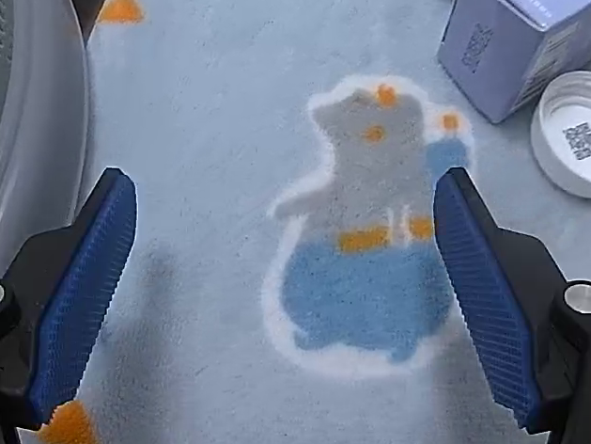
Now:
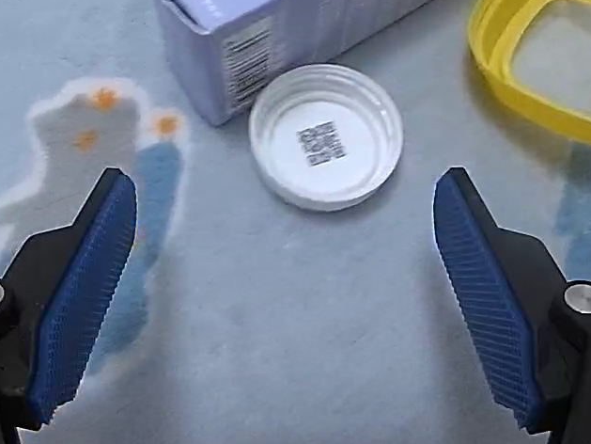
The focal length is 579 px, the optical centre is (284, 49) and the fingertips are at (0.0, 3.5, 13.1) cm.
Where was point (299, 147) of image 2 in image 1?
[567, 143]
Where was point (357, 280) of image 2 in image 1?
out of view
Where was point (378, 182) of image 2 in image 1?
out of view
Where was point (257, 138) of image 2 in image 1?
[544, 134]
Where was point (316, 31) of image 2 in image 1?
[585, 41]
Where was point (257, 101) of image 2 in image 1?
[540, 100]
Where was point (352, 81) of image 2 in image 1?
out of view
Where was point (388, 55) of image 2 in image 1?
out of view
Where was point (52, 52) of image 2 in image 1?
[318, 48]
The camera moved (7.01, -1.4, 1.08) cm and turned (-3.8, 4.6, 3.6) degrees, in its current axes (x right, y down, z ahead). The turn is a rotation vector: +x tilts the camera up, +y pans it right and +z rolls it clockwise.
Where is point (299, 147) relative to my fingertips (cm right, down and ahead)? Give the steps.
Match in image 1: (567, 143)
Lens distortion: too large to triangulate
Depth ≈ 15.8 cm
Right of the camera = (x - centre x) × depth / focal length = (299 - 284) × 15.8 / 579 = 0.4 cm
Down from the camera = (y - centre y) × depth / focal length = (147 - 49) × 15.8 / 579 = 2.7 cm
From the fingertips = (right, down, depth) - fingertips = (0.4, 2.7, 15.8) - (0.0, 3.5, 13.1) = (0.4, -0.8, 2.7) cm
Between the fingers? no
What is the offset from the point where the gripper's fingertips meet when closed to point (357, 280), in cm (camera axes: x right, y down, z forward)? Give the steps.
Match in image 1: out of view, so can't triangulate
Depth ≈ 13.8 cm
Right of the camera ≈ 1.9 cm
Down from the camera ≈ 5.9 cm
From the fingertips = (right, down, depth) - fingertips = (1.9, 5.9, 13.8) - (0.0, 3.5, 13.1) = (1.9, 2.4, 0.7) cm
Between the fingers? no
